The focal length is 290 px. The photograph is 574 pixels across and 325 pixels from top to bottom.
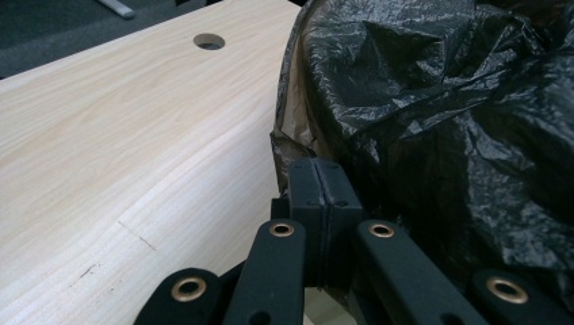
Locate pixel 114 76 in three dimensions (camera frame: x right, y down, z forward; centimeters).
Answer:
(-22.4, -11.2, 37.9)

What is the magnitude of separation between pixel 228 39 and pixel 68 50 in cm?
130.0

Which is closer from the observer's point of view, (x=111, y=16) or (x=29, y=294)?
(x=29, y=294)

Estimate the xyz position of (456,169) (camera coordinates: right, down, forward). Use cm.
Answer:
(5.3, 0.2, 9.1)

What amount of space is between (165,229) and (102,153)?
0.374ft

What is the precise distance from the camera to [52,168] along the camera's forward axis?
0.284 m

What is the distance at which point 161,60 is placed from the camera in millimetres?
418

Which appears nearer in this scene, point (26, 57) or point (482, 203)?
point (482, 203)

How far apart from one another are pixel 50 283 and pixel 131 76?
26.3 centimetres

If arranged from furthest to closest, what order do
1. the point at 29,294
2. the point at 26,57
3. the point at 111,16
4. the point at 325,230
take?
the point at 111,16, the point at 26,57, the point at 29,294, the point at 325,230

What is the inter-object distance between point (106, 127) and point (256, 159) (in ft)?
0.561

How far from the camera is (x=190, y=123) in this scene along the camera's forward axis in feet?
1.158

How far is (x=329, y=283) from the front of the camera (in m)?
0.085

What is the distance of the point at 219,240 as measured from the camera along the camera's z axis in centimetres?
27.2

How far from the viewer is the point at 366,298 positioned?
0.240 ft

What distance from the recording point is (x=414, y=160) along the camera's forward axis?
0.101 meters

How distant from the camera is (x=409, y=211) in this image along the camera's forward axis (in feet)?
0.340

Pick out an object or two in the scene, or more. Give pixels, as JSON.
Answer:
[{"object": "bag", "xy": [440, 115]}]
